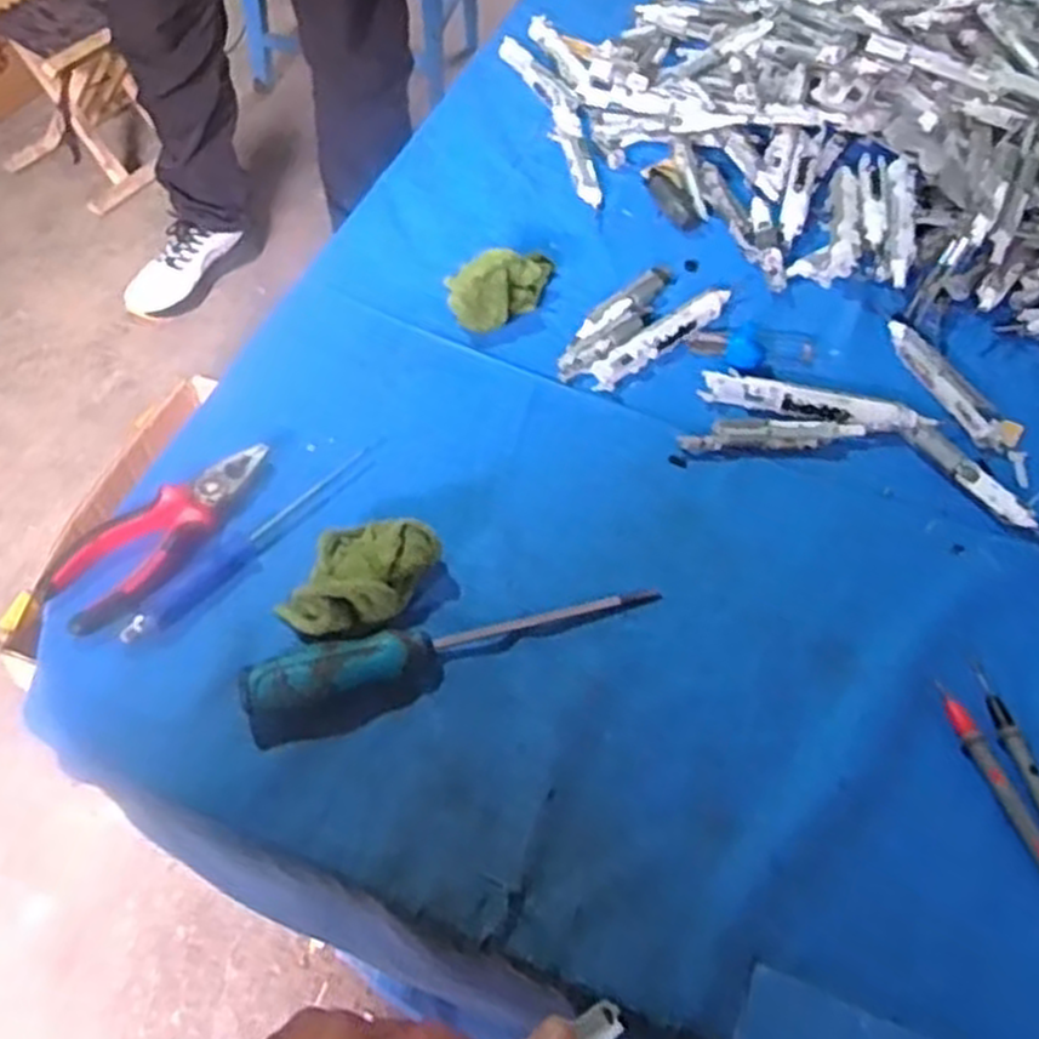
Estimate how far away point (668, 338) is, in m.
0.711
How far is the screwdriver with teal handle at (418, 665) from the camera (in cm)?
54.5
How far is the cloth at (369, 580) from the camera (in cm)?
57.0
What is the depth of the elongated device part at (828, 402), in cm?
67.6
